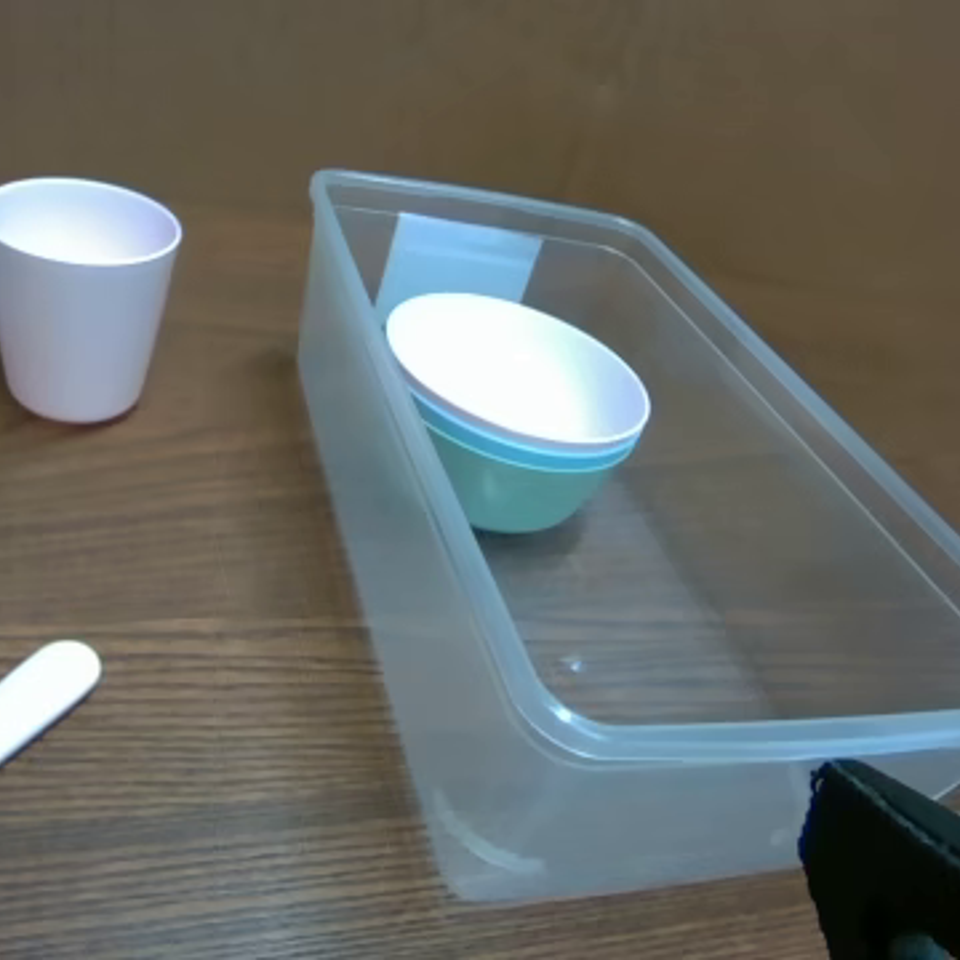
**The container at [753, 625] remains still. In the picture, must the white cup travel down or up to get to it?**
down

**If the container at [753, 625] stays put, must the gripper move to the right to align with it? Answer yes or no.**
yes

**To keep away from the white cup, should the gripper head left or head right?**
right

